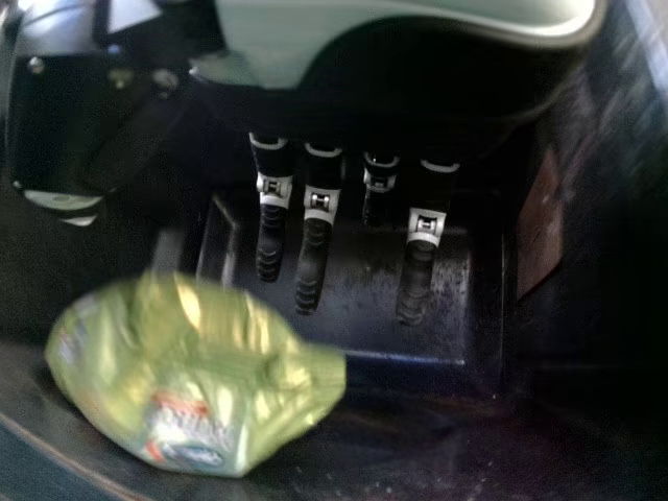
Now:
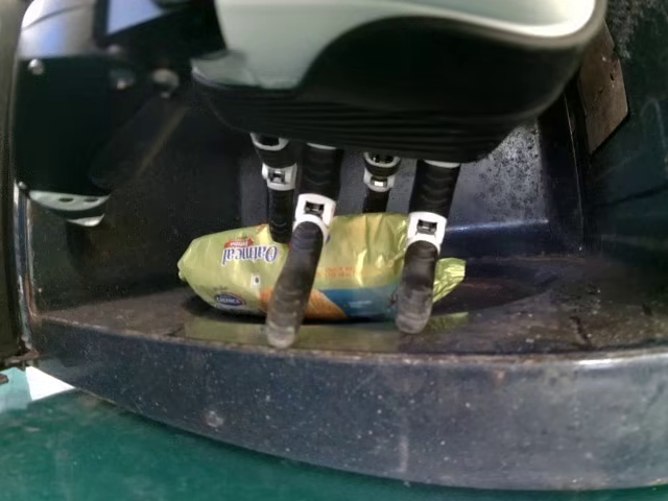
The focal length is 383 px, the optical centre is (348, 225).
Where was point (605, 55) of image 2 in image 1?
[548, 195]
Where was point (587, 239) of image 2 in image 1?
[501, 388]
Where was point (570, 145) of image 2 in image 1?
[500, 286]
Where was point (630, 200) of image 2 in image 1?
[549, 358]
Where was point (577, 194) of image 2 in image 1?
[500, 338]
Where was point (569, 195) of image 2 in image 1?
[491, 338]
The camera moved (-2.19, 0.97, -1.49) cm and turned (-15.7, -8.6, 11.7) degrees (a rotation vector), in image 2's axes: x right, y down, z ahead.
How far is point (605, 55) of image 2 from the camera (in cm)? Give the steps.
Same point in image 1: (548, 195)
Lens distortion: too large to triangulate
Depth ≈ 15.0 cm
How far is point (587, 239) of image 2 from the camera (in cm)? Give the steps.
Same point in image 1: (501, 388)
Lens distortion: too large to triangulate
Depth ≈ 26.3 cm
